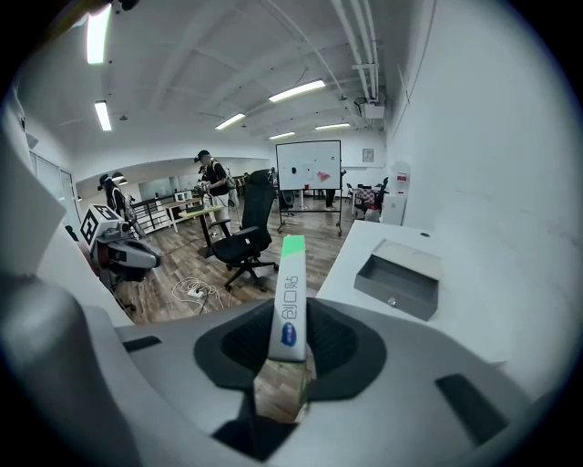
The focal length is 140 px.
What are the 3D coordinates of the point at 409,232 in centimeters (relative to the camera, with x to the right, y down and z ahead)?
(74.4, 0.0, 72.0)

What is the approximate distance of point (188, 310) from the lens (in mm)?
1053

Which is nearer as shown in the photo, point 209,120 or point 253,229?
point 253,229

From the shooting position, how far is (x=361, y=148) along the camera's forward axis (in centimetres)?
457.2

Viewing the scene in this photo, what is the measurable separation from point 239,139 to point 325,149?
13.825ft

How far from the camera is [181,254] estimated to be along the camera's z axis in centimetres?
207.9

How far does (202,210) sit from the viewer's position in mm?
1819

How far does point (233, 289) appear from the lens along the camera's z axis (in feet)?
4.443

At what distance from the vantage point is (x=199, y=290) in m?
1.287

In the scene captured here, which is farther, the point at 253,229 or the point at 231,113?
the point at 231,113

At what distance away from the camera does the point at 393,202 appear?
159.6cm

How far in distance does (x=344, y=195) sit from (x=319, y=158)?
3.632 m

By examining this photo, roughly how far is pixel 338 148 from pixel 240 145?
171.64 inches

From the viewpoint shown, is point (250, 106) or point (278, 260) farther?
point (250, 106)

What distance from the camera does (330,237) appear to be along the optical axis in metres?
2.428

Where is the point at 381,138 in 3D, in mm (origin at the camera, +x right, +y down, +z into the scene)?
(3347, -3541, 4055)

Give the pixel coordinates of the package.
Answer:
[290,306]

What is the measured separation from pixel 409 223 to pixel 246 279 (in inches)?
79.31
